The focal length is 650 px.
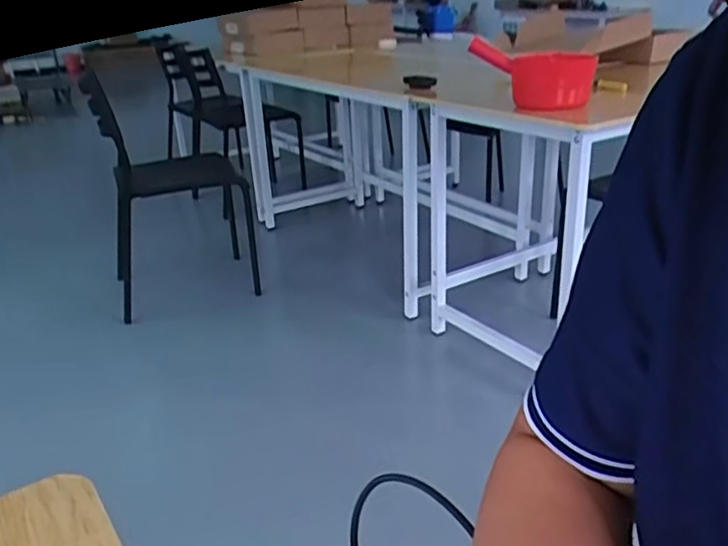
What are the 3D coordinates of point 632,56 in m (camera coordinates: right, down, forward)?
(0.782, -0.632, 1.901)

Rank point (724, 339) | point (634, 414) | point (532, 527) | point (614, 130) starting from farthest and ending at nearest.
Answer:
point (614, 130), point (532, 527), point (634, 414), point (724, 339)

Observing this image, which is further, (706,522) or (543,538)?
(543,538)

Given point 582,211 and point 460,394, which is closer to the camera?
point 582,211

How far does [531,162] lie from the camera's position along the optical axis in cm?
194.9

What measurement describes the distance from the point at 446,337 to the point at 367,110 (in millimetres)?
1239

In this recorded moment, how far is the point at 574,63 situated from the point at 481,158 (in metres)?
1.11

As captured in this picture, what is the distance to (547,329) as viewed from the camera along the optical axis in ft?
6.81

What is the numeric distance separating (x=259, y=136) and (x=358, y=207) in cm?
47.8

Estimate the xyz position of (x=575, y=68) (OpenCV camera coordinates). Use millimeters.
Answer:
(462, -448, 1426)

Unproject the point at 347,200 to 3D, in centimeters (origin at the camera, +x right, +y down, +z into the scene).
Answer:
(-6.7, -28.8, 259.0)

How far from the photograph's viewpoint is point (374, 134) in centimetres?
280.8

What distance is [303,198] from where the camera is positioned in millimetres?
2449

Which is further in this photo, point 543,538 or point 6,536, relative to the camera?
point 6,536

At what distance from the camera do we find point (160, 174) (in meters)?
1.81

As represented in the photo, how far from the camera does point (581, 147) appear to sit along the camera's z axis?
1322mm

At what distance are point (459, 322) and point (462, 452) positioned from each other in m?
0.36

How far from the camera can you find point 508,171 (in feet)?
9.04

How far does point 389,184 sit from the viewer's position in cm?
271.8

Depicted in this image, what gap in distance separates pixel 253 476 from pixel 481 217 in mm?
1104

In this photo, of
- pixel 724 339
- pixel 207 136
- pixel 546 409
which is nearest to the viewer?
pixel 724 339

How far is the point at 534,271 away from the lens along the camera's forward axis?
2.12 meters

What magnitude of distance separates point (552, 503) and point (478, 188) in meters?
2.37
